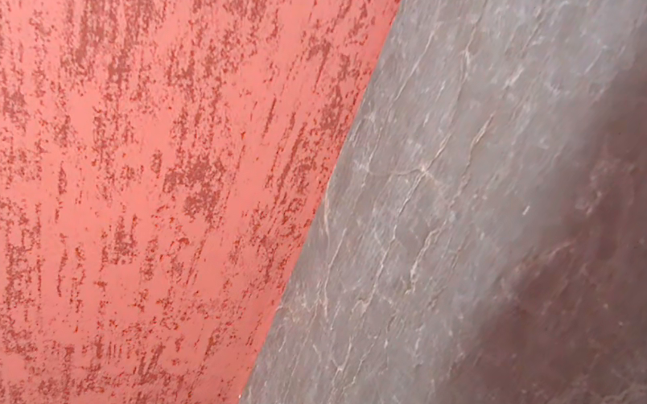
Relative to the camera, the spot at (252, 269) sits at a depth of 0.577 m.
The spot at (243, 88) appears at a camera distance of 0.449 m.
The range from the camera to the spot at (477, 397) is 0.276 m.
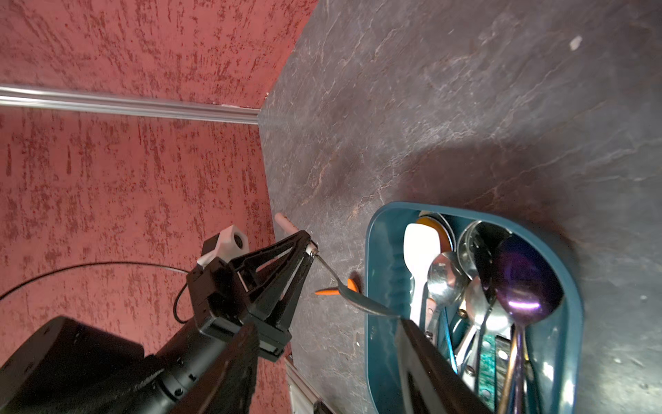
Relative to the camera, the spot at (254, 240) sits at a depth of 0.721 m.
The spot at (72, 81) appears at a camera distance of 0.515 m.
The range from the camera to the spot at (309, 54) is 0.441 m.
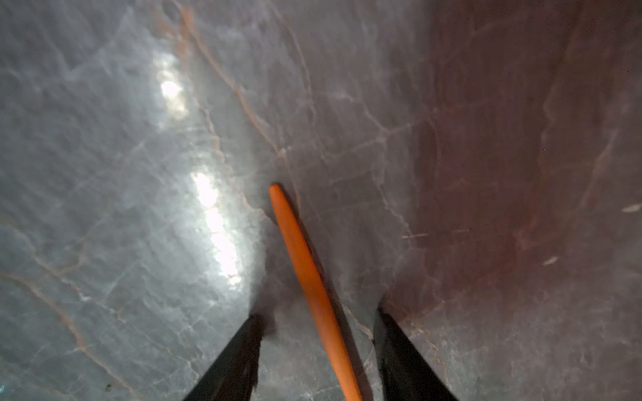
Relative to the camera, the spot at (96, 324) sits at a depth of 0.093 m.
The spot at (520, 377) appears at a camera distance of 0.118 m.
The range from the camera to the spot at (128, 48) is 0.056 m.
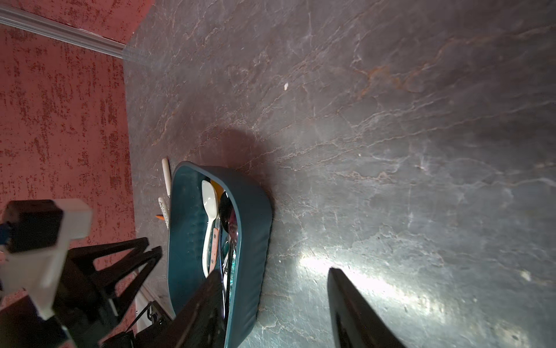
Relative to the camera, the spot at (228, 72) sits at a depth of 0.294 m.
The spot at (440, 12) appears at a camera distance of 0.138 m.
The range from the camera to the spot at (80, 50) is 0.597 m.
